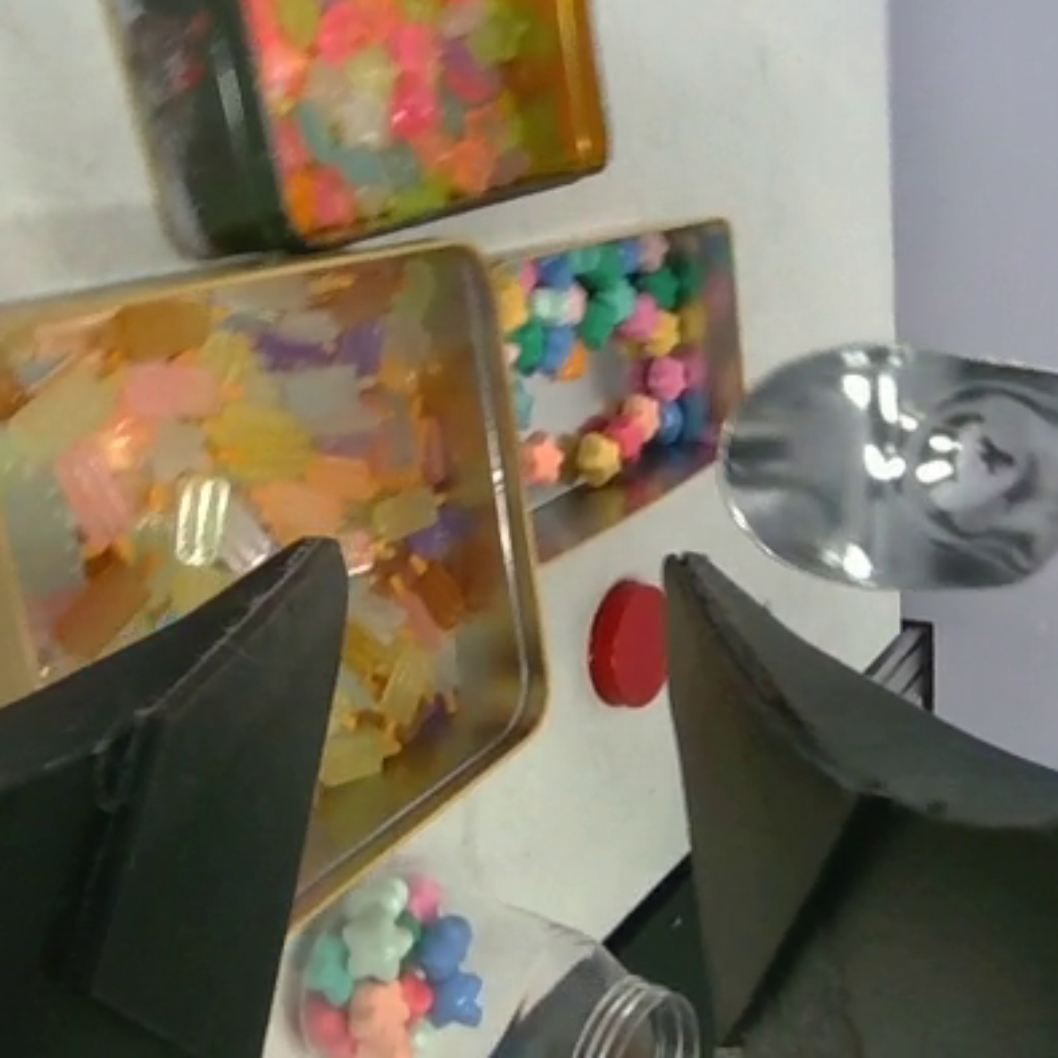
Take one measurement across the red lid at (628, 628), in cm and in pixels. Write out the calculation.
Actual span ≈ 6.2 cm
Edges: (628, 579), (628, 705)
Span in pixels = 705 - 579 = 126 px
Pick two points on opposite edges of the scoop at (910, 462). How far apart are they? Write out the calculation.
Actual span ≈ 5.5 cm
Edges: (910, 349), (910, 587)
Span in pixels = 587 - 349 = 238 px
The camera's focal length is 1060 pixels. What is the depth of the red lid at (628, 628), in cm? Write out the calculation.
Depth = focal length · actual span / span in pixels = 1060 · 6.2 / 126 = 52.2 cm
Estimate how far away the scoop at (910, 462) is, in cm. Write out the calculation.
Depth = focal length · actual span / span in pixels = 1060 · 5.5 / 238 = 24.5 cm
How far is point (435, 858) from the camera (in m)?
0.430
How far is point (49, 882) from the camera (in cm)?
6.6
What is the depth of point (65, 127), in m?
0.288
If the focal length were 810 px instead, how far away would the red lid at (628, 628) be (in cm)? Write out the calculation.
Depth = focal length · actual span / span in pixels = 810 · 6.2 / 126 = 39.9 cm
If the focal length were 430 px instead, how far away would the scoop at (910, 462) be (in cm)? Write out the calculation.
Depth = focal length · actual span / span in pixels = 430 · 5.5 / 238 = 9.9 cm
